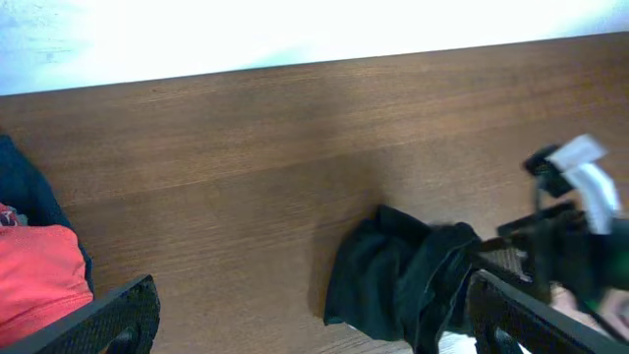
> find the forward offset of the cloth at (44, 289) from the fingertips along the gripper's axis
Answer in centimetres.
12.7 centimetres
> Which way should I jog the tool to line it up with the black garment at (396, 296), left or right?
right
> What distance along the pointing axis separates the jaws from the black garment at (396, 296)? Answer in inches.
8.5 inches
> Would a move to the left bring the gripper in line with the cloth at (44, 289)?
yes
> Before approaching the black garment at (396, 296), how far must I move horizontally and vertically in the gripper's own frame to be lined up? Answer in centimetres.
right by 9.9 centimetres, down by 22.9 centimetres
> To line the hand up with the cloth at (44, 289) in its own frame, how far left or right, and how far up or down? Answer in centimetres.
left by 22.9 centimetres, down by 13.0 centimetres
